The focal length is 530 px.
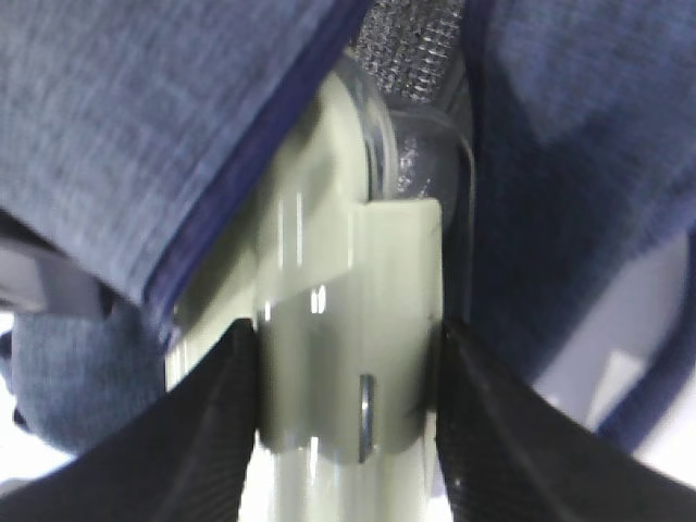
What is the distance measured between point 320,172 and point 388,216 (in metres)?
0.01

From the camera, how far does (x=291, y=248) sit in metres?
0.10

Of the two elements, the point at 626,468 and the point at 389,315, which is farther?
the point at 389,315

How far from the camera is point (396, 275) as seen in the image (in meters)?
0.09

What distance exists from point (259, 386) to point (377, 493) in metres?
0.03

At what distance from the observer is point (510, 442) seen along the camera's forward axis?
0.236ft

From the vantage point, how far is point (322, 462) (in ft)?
0.32

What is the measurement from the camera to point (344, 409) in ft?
0.31

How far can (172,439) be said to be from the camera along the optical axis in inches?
2.86

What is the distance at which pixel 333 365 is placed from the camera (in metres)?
0.10

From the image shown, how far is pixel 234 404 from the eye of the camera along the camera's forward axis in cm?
9.0

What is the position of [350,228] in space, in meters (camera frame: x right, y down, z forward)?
(0.000, -0.002, 0.090)

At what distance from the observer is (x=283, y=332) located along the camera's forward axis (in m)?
0.10

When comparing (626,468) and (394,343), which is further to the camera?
(394,343)

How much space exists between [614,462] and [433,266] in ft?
0.14

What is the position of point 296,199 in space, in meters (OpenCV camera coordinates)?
(-0.009, -0.007, 0.093)

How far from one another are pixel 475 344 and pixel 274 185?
0.158ft

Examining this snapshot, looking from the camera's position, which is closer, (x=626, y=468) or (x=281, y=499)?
(x=626, y=468)

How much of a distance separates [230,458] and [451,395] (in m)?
0.04

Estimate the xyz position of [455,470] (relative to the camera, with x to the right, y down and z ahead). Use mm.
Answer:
(19, 42, 98)

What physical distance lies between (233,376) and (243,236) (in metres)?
0.03
